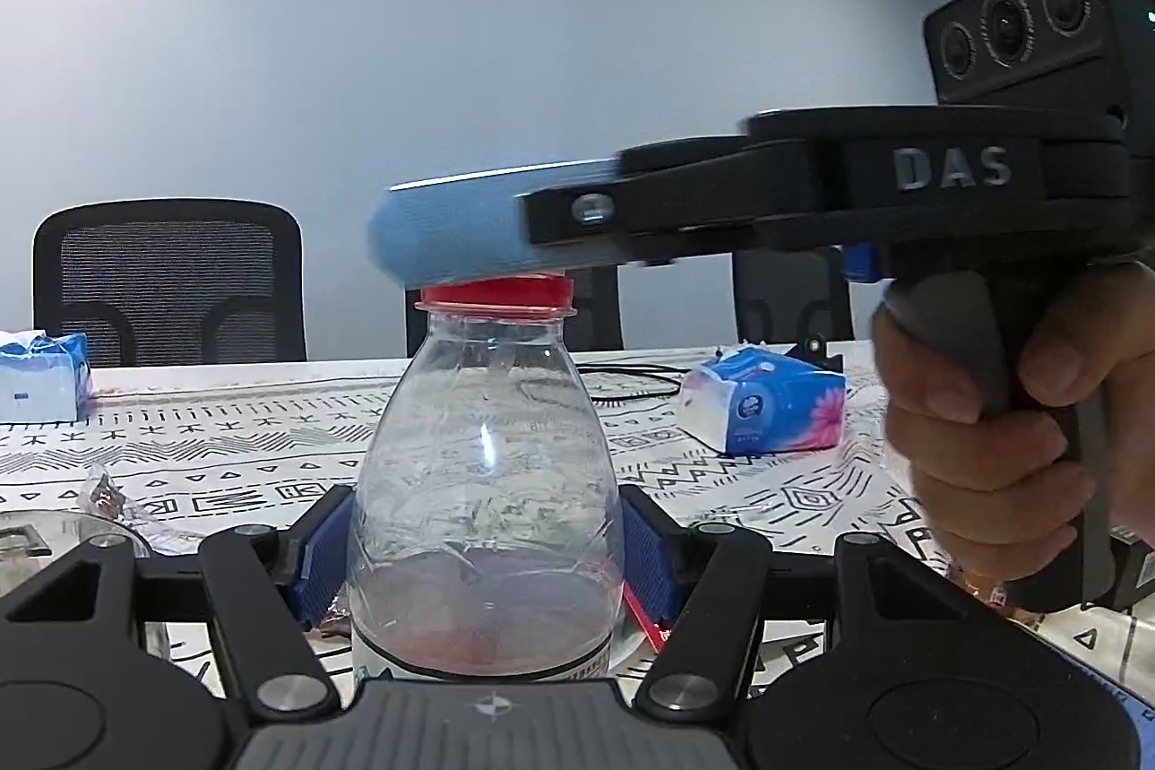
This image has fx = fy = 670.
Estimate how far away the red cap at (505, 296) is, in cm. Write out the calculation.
Actual span ≈ 2.9 cm
Endpoints: (420, 296), (572, 296)
Span in the image = 572 − 420 = 152 px
Distance from the camera = focal length × actual span / span in the image = 670 × 2.9 / 152 = 12.8 cm
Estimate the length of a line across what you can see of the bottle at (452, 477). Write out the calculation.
Actual span ≈ 5.0 cm
Endpoints: (360, 477), (614, 477)
Span in the image = 614 − 360 = 254 px
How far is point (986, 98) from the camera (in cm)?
13.5
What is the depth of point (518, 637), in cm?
11.7
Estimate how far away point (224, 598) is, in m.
0.080
